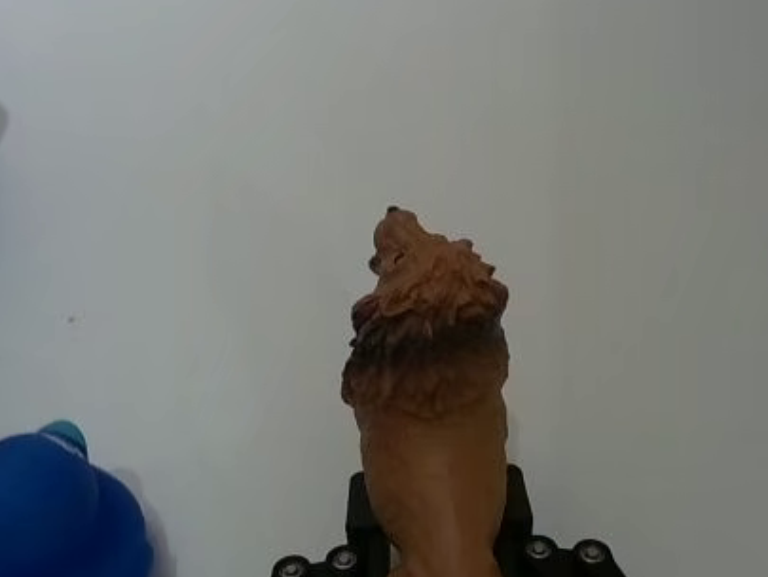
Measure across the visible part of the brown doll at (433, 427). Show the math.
Physical size ≈ 3.0 cm
Edge pixels: (359, 427), (505, 427)
Size in the image = 505 − 359 = 146 px
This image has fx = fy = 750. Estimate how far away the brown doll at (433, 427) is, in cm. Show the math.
Depth = focal length × physical size ÷ size in the image = 750 × 3.0 ÷ 146 = 15.4 cm
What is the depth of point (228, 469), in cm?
19.1
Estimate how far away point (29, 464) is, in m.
0.143
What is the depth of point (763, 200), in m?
0.260
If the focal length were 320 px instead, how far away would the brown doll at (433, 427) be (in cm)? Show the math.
Depth = focal length × physical size ÷ size in the image = 320 × 3.0 ÷ 146 = 6.6 cm
